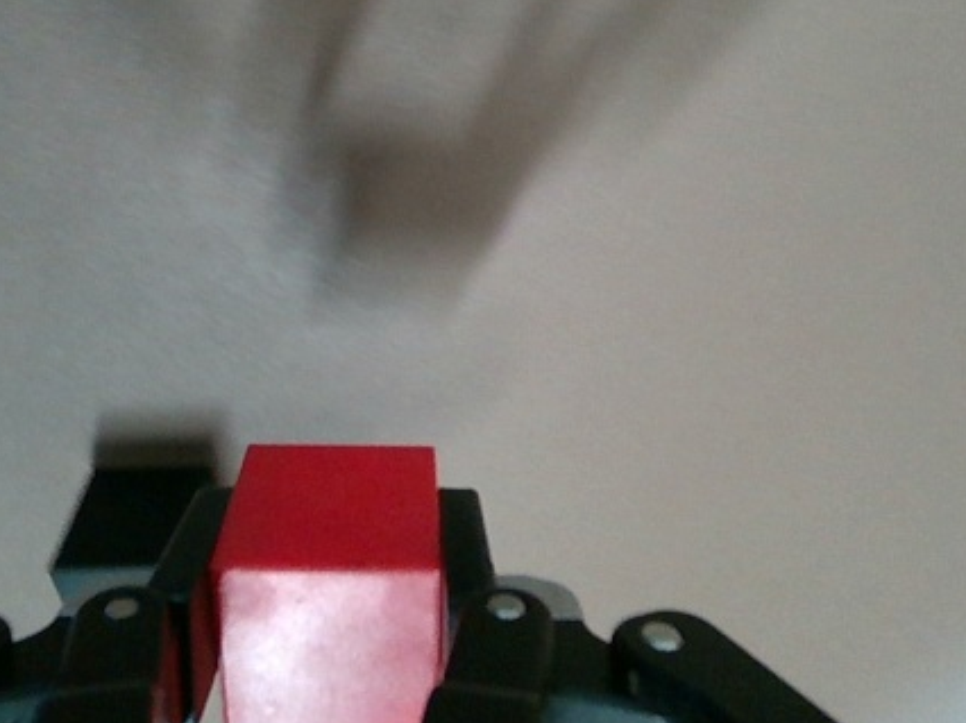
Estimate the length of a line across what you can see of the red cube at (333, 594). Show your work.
Physical size ≈ 3.3 cm
Endpoints: (214, 594), (445, 594)
Size in the image = 445 - 214 = 231 px
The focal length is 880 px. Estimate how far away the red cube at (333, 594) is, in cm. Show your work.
Depth = focal length · physical size / size in the image = 880 · 3.3 / 231 = 12.6 cm
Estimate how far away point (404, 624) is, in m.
0.127
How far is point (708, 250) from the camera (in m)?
0.191
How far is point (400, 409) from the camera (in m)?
0.229
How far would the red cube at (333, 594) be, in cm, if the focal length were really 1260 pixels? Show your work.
Depth = focal length · physical size / size in the image = 1260 · 3.3 / 231 = 18.0 cm
